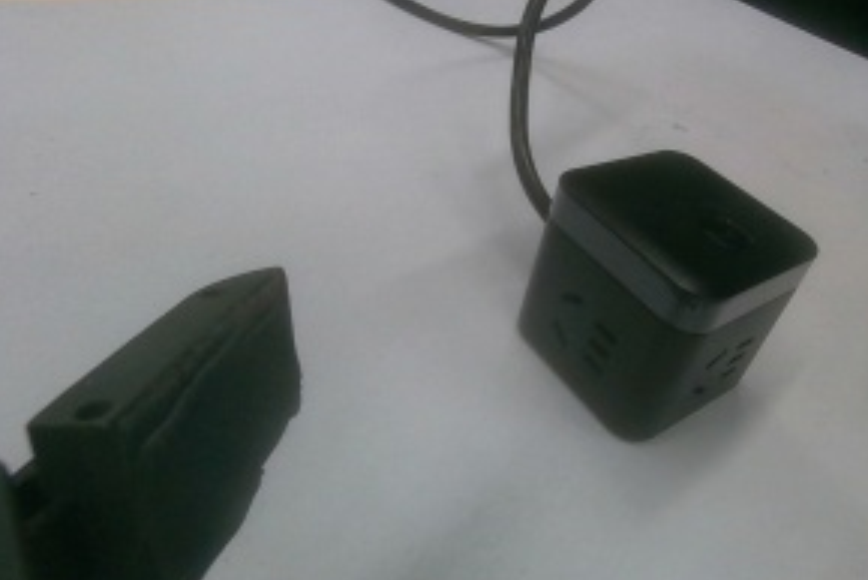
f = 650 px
* **the black cube power socket at (674,259) width estimate:** 7.4 centimeters
* **depth reading for the black cube power socket at (674,259):** 16.1 centimeters
